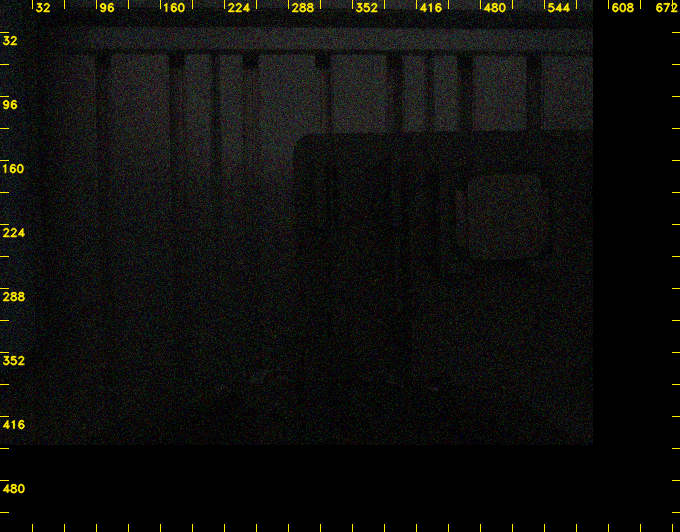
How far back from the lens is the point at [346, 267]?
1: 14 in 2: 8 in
2
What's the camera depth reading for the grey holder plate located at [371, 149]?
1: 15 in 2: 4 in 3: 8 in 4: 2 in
3
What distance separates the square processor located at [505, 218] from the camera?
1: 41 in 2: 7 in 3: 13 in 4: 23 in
2
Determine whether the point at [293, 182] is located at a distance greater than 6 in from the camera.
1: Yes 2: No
1
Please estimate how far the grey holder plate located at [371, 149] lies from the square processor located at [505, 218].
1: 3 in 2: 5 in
1
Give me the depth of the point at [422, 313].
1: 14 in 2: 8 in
2
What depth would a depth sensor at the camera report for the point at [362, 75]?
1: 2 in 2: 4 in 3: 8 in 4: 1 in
3
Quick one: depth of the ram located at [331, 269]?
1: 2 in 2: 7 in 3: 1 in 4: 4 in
2
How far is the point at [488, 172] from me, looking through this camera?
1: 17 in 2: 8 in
2
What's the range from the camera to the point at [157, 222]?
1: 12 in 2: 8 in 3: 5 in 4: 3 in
2
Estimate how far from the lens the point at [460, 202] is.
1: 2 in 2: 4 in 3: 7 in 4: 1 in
3
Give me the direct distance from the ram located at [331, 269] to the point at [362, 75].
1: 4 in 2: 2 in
1
